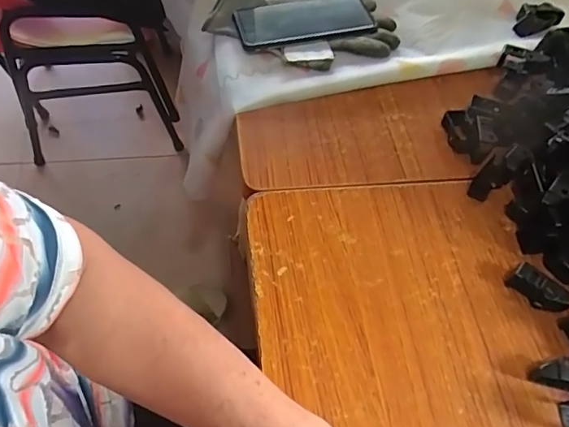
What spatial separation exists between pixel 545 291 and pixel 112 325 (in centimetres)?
33.8

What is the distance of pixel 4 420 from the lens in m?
0.24

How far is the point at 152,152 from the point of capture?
3.882 ft

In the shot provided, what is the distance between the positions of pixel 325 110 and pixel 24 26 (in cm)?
67.6

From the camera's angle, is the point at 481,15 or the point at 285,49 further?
the point at 481,15

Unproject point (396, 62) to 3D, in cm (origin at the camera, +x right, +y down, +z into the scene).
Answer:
(12.6, -17.1, 54.3)

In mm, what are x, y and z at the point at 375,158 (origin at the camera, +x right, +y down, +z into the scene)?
(92, -56, 485)

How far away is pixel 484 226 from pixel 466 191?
0.136 ft

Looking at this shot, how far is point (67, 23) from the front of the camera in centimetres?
85.4

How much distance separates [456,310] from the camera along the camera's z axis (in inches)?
15.98

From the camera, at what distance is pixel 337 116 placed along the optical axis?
0.50 meters

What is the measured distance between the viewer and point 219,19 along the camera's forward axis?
560mm

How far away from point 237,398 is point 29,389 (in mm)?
129

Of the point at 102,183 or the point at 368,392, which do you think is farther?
the point at 102,183

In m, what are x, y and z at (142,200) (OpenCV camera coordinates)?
(-0.340, -0.032, 1.119)

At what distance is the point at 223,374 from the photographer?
1.009ft

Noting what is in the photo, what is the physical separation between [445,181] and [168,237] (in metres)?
0.73

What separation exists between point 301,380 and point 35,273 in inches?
8.18

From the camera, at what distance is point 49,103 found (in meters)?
1.16

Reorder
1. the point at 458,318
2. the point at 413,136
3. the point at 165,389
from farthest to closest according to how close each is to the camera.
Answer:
the point at 413,136 > the point at 458,318 > the point at 165,389

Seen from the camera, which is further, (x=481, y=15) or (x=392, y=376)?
(x=481, y=15)

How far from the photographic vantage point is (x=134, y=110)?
121.2 centimetres

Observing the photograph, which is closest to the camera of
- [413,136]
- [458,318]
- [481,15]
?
[458,318]
